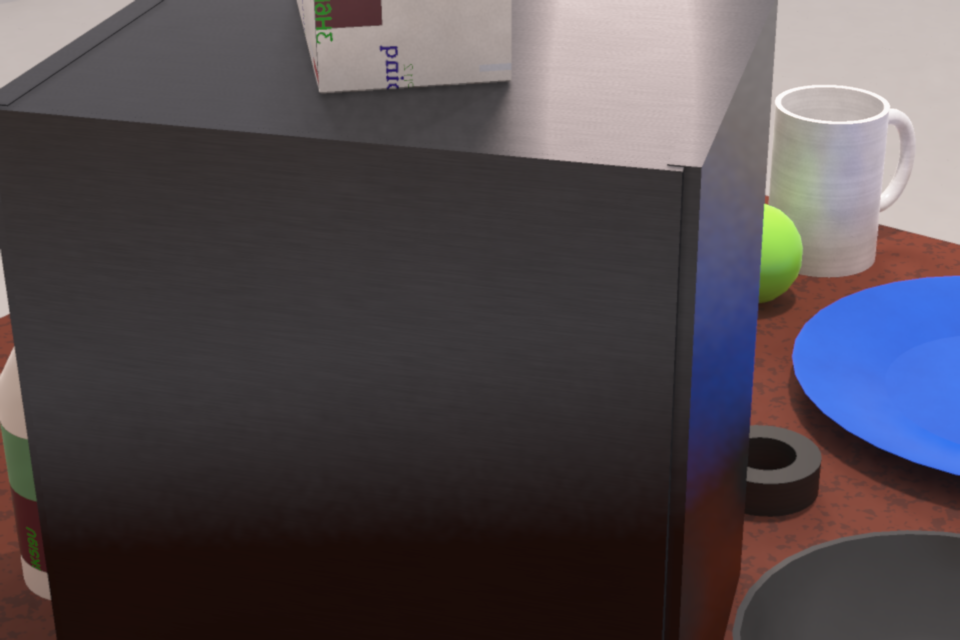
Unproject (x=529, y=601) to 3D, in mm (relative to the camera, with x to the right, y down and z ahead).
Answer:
(17, 98, 625)

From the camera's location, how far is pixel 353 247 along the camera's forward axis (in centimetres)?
58.1

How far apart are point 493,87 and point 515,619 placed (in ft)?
0.611

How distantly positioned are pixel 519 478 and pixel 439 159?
0.116 meters

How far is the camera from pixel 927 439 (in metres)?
0.917

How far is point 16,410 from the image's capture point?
2.534ft

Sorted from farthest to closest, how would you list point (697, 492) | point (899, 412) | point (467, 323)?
point (899, 412)
point (697, 492)
point (467, 323)

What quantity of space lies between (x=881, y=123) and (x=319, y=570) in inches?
22.34

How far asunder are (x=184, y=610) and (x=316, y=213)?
17.9 cm

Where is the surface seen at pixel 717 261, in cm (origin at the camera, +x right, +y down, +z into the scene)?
(8.0, -2.0, 60.6)

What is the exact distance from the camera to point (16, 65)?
157.12 inches

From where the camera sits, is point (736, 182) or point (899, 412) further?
point (899, 412)

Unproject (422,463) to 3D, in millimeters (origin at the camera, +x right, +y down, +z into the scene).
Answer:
(-20, 49, 612)

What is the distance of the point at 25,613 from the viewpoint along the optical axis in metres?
0.806

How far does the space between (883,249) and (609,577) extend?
1.944 ft

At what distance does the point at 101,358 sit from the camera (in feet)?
2.062

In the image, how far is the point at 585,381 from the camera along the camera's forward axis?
1.903 feet

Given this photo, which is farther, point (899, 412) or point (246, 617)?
point (899, 412)

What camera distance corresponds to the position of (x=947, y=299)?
1052 mm

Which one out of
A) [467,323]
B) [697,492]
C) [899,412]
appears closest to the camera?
[467,323]

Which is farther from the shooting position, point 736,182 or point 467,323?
point 736,182

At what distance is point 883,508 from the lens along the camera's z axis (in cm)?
87.6

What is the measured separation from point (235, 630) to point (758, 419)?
37.9 centimetres
